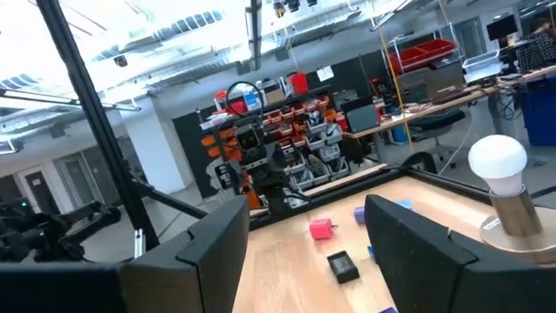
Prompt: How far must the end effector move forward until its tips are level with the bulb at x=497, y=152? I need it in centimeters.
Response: 22

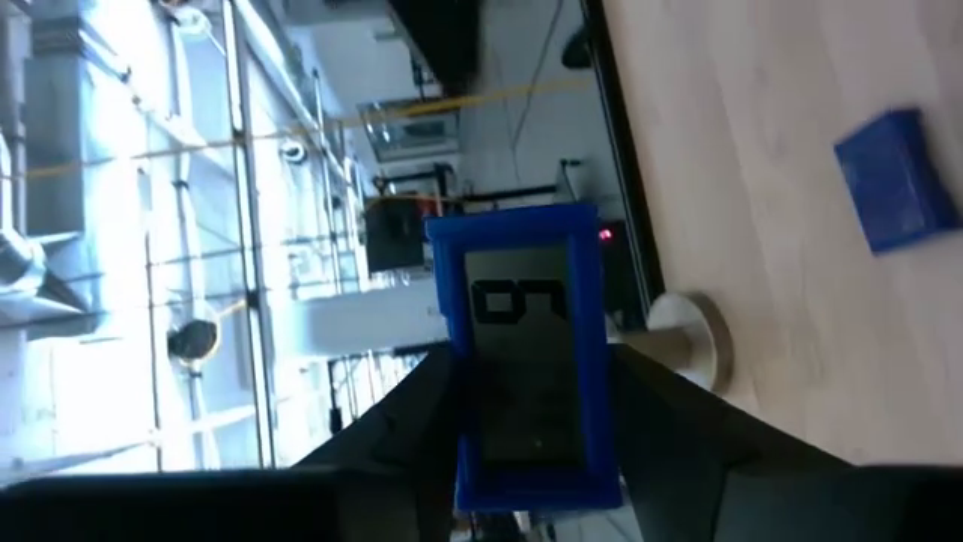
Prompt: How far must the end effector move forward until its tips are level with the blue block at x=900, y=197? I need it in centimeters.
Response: 12

